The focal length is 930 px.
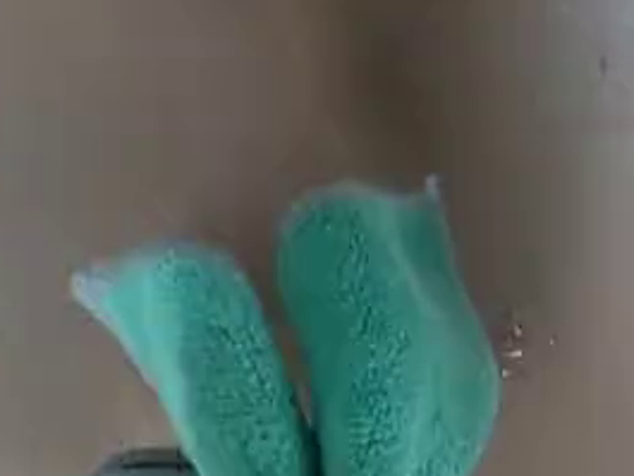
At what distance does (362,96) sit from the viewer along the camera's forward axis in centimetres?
28.0

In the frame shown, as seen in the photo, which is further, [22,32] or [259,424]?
[22,32]

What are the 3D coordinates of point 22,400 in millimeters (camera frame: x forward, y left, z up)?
(297, 92, -52)

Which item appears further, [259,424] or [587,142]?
[587,142]

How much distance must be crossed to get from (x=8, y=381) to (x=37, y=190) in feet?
0.208

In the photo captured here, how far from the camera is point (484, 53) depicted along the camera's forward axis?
0.280m

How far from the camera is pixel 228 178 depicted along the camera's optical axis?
28.3 centimetres

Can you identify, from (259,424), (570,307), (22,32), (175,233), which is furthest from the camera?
(570,307)

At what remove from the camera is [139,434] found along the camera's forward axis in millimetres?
307

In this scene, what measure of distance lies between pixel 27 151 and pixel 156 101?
0.129ft

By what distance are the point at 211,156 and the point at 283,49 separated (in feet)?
0.125

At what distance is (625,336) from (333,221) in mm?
161

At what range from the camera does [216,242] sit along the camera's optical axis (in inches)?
11.35

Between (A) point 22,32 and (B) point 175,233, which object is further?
(B) point 175,233

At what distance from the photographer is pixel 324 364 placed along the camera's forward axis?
0.180 m

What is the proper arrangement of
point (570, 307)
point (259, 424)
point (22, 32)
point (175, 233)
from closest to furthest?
point (259, 424), point (22, 32), point (175, 233), point (570, 307)

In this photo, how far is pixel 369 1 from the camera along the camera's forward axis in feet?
0.888

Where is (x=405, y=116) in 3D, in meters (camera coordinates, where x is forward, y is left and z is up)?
(0.283, -0.027, 0.037)

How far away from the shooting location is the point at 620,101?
29.1 cm

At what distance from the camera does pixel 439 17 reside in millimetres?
275

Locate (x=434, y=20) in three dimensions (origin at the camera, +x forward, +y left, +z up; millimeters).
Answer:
(275, -35, 64)

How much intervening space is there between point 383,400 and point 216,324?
3.4 cm

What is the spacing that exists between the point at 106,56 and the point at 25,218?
0.176 feet
